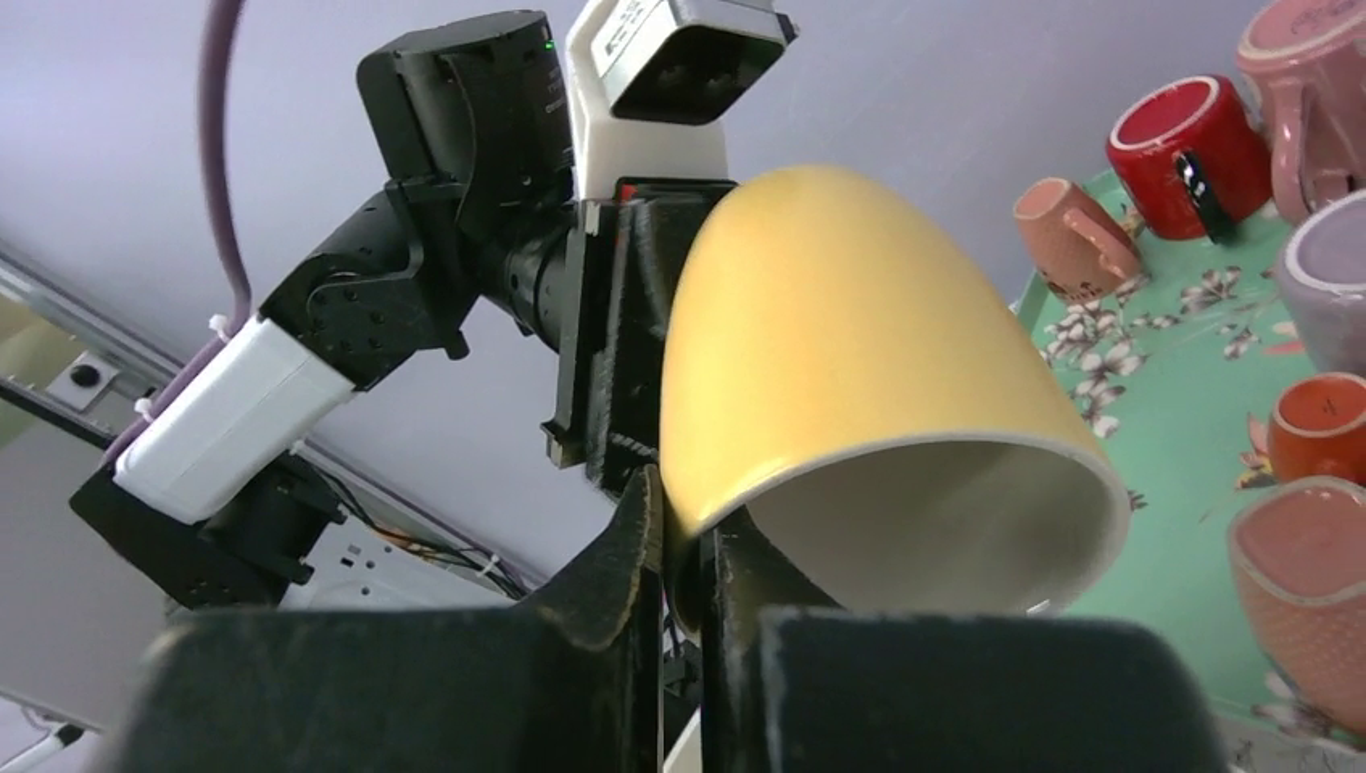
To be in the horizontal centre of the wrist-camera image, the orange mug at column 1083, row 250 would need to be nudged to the left.
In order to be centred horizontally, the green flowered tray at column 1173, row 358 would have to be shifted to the left.
